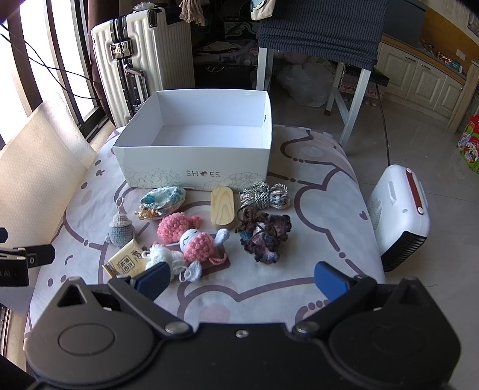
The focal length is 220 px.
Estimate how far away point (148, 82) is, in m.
0.533
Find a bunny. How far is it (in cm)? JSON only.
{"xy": [201, 244], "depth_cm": 32.8}
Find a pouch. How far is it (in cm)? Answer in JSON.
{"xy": [163, 196], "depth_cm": 40.4}
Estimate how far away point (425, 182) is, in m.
0.771
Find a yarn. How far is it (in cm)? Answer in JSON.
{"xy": [265, 237], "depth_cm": 33.4}
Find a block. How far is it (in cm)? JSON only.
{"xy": [223, 208], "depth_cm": 40.2}
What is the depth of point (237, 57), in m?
0.827
